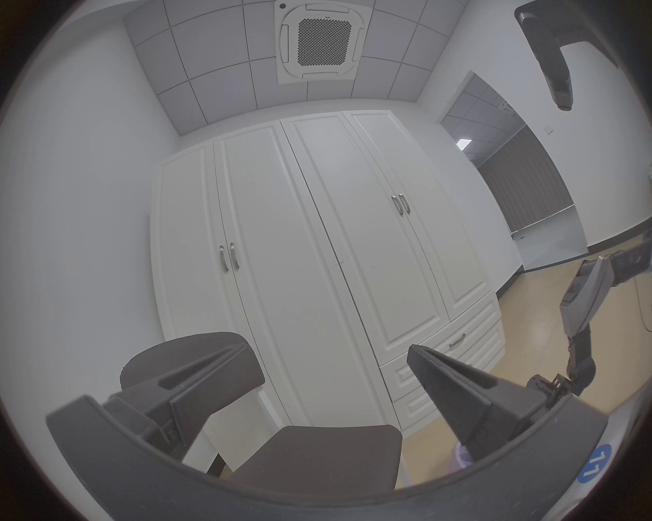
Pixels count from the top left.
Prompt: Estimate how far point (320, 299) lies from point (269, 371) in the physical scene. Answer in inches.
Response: 13.1 in

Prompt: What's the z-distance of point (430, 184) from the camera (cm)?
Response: 84.9 cm

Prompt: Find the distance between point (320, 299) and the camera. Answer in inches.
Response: 25.4 in

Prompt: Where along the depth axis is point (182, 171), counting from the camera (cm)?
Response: 70.0 cm

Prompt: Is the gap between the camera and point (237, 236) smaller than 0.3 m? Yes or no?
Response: no

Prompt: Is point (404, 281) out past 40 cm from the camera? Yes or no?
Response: yes

